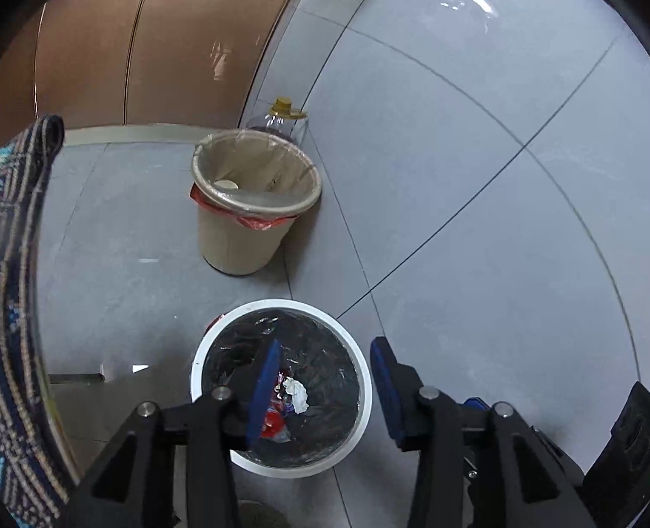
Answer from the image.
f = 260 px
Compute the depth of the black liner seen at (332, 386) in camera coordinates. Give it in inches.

15.6

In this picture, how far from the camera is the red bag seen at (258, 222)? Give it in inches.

17.2

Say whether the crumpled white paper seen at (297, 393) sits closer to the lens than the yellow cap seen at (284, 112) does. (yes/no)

yes

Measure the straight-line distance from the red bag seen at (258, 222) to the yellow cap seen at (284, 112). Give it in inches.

13.7

